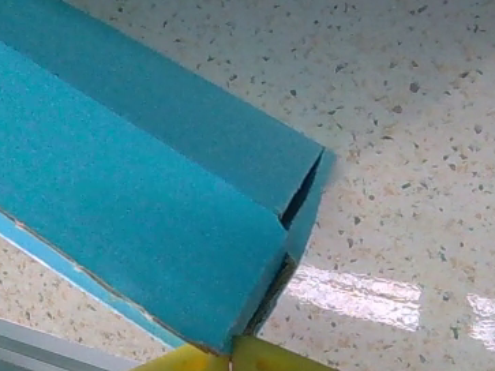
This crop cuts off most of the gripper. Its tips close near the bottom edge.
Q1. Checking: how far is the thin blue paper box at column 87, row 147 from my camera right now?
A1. 9.2 cm.

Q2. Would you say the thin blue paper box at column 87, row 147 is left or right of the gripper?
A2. Left.

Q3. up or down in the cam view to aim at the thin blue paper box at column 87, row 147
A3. Up.

